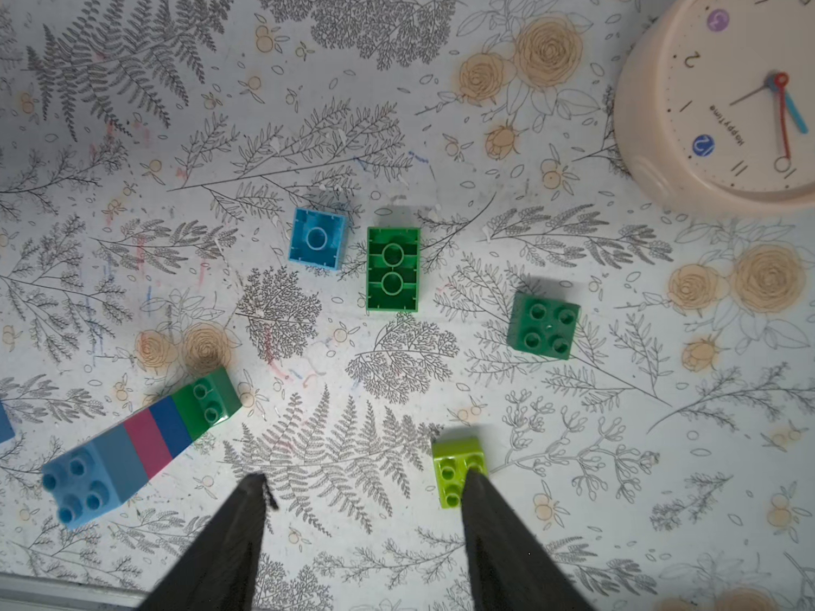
Input: Before approaching the beige clock, how far must I move horizontally and vertically to be lined up, in mm? No need to be exact. Positive means right and down.
Output: [199, -86]
Input: How far past the fingertips, in the pointing direction, is the beige clock, in mm? No need to be exact.
Output: 148
